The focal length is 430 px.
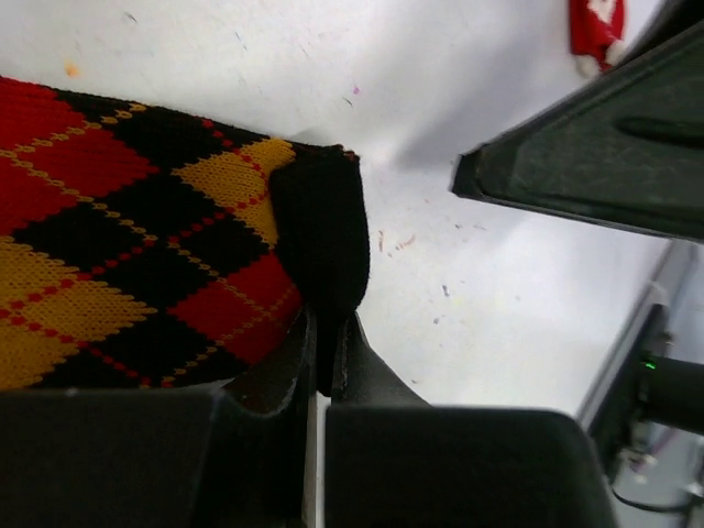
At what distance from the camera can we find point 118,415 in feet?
0.109

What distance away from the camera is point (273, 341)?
5.53 inches

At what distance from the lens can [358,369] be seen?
0.091 meters

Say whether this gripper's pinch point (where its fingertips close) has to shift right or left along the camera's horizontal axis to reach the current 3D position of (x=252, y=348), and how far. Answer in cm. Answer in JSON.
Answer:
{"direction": "left", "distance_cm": 2.5}

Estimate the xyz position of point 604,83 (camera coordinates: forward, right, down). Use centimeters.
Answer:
(10.4, 6.2, -4.5)

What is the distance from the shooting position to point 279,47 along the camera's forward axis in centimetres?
14.6

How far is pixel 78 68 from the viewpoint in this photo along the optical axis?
0.352 ft

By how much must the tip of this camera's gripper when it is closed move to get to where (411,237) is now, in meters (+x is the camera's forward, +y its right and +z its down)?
(0.047, 0.034, -0.031)

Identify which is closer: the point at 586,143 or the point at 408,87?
the point at 586,143

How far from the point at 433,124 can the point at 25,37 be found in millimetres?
155

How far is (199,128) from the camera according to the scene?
12.3 centimetres

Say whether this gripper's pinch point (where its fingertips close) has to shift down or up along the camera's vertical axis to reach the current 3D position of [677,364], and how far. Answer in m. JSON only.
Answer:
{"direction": "down", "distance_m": 0.071}

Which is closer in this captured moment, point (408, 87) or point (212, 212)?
point (212, 212)

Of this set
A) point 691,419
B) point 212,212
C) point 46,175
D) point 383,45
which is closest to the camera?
point 46,175

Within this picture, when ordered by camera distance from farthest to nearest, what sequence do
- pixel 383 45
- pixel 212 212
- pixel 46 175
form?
pixel 383 45, pixel 212 212, pixel 46 175

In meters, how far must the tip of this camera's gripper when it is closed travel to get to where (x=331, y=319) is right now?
0.020

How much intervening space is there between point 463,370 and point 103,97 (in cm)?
19.8

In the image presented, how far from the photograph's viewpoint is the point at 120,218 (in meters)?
0.112

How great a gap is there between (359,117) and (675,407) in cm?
38.9

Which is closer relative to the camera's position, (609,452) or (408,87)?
(408,87)

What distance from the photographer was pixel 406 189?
0.191 meters

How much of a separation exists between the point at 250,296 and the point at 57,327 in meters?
0.051

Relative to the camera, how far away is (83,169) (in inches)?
4.19

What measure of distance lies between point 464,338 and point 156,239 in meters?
0.164

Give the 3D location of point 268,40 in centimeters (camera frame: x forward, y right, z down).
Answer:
(14.3, -2.7, -7.6)

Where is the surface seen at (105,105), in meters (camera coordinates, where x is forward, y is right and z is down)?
(0.108, -0.062, -0.041)
